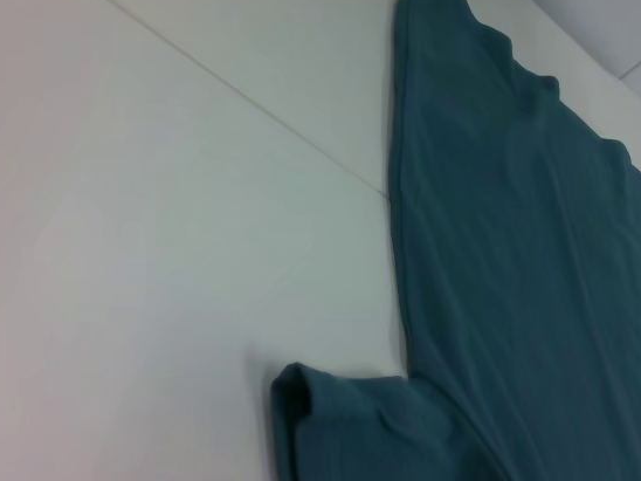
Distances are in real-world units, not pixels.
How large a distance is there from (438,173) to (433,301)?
11.5 centimetres

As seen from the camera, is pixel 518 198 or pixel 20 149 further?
pixel 518 198

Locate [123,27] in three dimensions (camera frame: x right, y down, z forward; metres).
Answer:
(-0.081, -0.088, 0.292)

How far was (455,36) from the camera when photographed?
570mm

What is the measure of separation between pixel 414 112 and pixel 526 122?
0.543 feet

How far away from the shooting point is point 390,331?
0.298 meters

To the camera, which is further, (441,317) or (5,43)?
(441,317)

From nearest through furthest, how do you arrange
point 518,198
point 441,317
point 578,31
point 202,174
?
point 202,174 < point 441,317 < point 518,198 < point 578,31

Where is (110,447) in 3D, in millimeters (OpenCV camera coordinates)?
(-54, 54, 185)

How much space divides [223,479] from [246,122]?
163 millimetres

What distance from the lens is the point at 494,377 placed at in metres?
0.302

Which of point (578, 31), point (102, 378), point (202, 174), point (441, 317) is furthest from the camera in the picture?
point (578, 31)

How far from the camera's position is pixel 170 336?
0.218 metres

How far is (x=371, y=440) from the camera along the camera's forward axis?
25.0 cm

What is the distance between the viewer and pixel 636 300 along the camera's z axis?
1.680ft

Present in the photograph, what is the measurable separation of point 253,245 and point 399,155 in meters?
0.148

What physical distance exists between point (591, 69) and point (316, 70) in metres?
0.606

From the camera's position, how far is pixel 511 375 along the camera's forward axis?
339 millimetres

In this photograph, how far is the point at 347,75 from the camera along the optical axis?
411 millimetres

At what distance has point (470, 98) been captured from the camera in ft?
1.709

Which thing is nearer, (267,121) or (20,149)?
(20,149)

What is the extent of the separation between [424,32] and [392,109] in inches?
4.90

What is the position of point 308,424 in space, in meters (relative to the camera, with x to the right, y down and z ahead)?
(-0.004, 0.060, 0.235)
